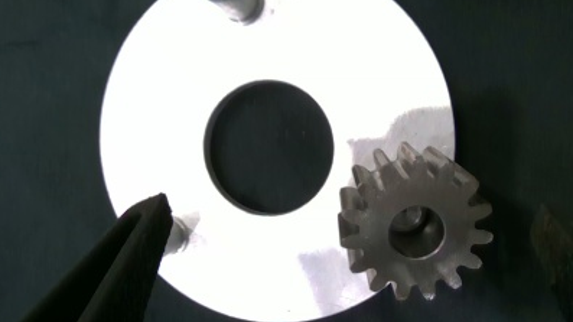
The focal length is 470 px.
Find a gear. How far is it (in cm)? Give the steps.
Pixel: (414, 208)
Endpoints: (339, 221), (477, 221)
Size in the image = 477 − 339 = 138 px
Physical size ≈ 3.8 cm
Depth = focal length × physical size ÷ size in the image = 470 × 3.8 ÷ 138 = 12.9 cm
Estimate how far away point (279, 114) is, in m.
0.18
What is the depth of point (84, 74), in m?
0.19
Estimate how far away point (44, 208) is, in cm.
19.9
